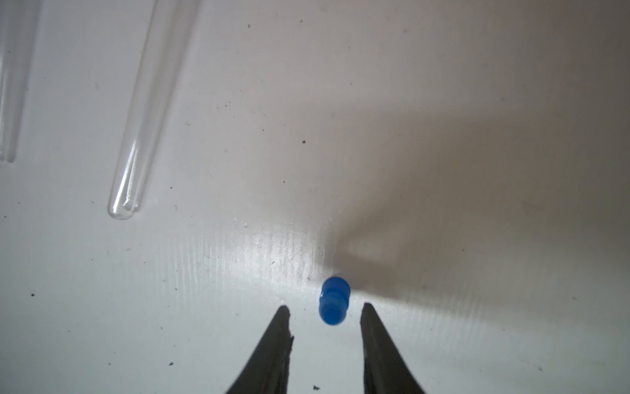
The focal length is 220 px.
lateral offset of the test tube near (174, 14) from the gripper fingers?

Left by 8.2 centimeters

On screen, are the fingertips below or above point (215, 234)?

Below

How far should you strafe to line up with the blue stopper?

Right by 0.8 centimeters

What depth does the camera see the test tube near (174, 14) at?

About 12.1 centimeters

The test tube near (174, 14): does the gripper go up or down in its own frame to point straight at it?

Up

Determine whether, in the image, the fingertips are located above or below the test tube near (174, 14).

Below

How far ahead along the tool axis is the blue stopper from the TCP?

About 2.2 centimeters

